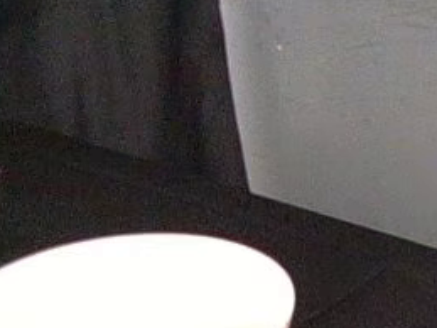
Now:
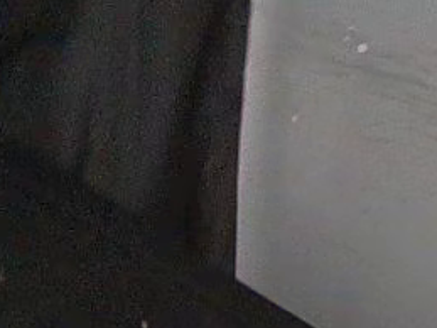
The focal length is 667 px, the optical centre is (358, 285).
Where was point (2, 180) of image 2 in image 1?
[6, 152]
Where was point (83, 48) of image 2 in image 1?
[58, 18]
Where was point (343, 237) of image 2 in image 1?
[350, 153]
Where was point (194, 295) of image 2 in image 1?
[206, 208]
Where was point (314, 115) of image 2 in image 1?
[297, 38]
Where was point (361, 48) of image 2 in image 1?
out of view
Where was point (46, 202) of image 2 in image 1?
[50, 161]
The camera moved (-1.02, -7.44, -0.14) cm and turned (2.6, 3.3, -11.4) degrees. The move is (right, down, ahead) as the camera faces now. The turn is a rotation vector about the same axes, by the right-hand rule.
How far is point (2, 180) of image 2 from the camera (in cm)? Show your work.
In image 1: (6, 152)
Lens distortion: small
With the camera's turn undone = (6, 152) rotated by (-2.6, -3.3, 11.4) degrees = (-9, 107)
Shift in y = 107 − 180 = -73 px
Pixels from centre = 107 − 285 = -178 px
Depth = (focal length × move down − pixels from centre × move ahead) ÷ shift = (667 × (-7.44) − (-178) × (-0.14)) ÷ (-73) = (-4962.48 − 24.92) ÷ (-73) = -4987.4 ÷ (-73) = 68.3 cm
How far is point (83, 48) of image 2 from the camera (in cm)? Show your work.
In image 1: (58, 18)
Lens distortion: small
With the camera's turn undone = (58, 18) rotated by (-2.6, -3.3, 11.4) degrees = (74, -12)
Shift in y = -12 − 48 = -60 px
Pixels from centre = -12 − 285 = -297 px
Depth = (focal length × move down − pixels from centre × move ahead) ÷ shift = (667 × (-7.44) − (-297) × (-0.14)) ÷ (-60) = (-4962.48 − 41.58) ÷ (-60) = -5004.06 ÷ (-60) = 83.4 cm
